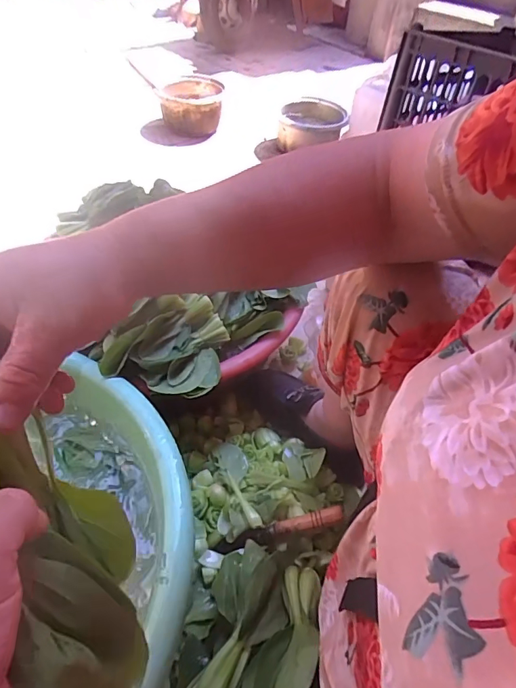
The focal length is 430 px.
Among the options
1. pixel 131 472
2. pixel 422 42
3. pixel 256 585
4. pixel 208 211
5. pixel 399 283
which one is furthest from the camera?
pixel 422 42

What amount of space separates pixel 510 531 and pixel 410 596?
5.4 cm

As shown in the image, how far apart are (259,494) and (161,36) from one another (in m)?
2.393

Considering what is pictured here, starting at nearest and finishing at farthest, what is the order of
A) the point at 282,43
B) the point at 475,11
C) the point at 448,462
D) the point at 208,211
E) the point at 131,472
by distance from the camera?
the point at 448,462
the point at 208,211
the point at 131,472
the point at 475,11
the point at 282,43

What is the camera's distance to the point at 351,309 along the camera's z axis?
14.95 inches

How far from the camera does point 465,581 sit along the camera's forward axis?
17.1 cm

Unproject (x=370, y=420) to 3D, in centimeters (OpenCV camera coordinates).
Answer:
(10.6, 7.1, 40.6)

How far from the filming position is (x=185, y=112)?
154.1 centimetres

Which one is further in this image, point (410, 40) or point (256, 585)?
point (410, 40)

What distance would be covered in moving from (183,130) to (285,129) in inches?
15.85

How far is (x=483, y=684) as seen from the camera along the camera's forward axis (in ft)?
0.494

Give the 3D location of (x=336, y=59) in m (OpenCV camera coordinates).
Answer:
(0.422, -1.518, 2.315)

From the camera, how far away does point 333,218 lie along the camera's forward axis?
0.963 feet

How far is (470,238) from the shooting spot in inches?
10.02

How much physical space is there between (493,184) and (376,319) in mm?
157

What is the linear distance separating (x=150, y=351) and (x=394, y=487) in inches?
18.06

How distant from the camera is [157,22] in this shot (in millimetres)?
2190

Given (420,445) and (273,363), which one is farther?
(273,363)

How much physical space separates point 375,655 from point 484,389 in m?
0.175

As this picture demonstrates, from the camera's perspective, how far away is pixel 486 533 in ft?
0.566

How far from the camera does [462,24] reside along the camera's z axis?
2017 mm

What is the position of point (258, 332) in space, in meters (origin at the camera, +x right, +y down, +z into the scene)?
(0.001, -0.020, 0.723)
